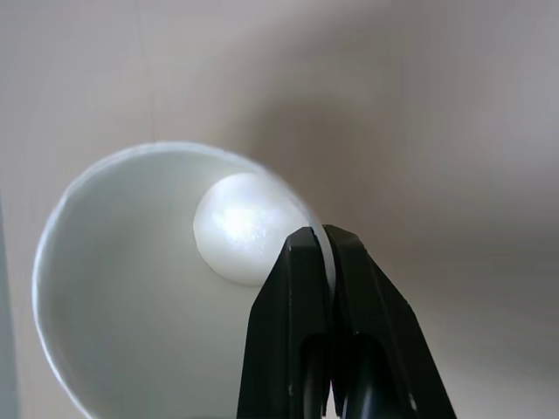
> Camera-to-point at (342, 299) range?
The z-distance from the camera to the point at (342, 299) is 2.6 in.
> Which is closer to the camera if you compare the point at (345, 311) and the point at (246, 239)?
Of the point at (345, 311) and the point at (246, 239), the lower depth value goes to the point at (345, 311).
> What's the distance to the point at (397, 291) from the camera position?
The point at (397, 291) sits 2.6 in from the camera.
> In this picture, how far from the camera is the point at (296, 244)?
Measured from the camera, the point at (296, 244) is 3.0 in away.
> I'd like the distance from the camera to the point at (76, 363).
From the lens, the point at (76, 363) is about 3.0 in away.
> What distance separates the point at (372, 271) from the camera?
The depth of the point at (372, 271) is 2.7 in.
